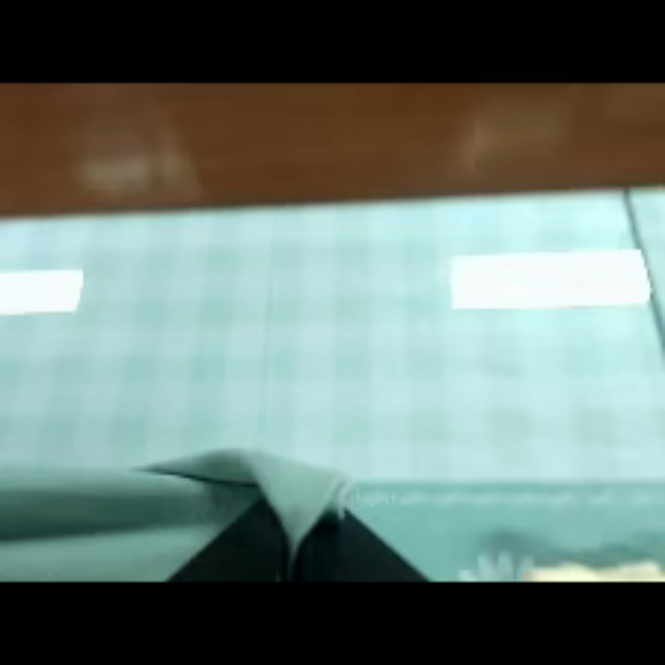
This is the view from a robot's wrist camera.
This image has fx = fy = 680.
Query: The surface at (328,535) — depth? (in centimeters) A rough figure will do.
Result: 15 cm
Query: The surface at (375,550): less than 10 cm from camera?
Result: no
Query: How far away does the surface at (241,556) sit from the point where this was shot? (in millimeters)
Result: 142 mm
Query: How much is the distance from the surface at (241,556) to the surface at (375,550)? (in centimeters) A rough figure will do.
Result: 3 cm
